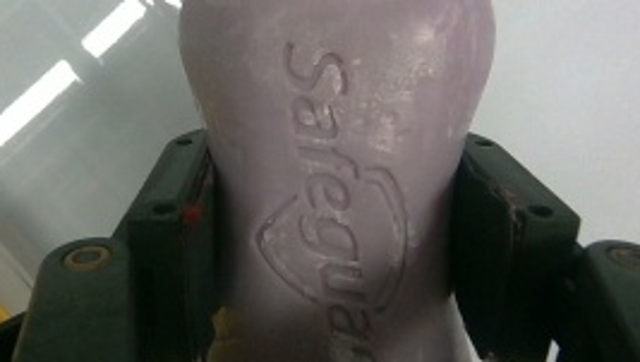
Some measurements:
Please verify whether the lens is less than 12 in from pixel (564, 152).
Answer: Yep.
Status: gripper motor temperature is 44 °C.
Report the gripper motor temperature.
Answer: 44 °C
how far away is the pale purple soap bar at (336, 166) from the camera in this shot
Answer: 3.0 in.
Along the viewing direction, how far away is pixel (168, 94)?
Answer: Somewhere near 6.4 in.
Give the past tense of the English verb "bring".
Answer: Brought
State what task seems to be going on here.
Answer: A gripper seems to be grasping or holding a bar of soap.
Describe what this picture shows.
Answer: A pale purple bar with raised lettering sits between two dark gripper jaws, with a pale, shiny surface behind it.
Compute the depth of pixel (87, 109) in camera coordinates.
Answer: Looks like 6.3 in.
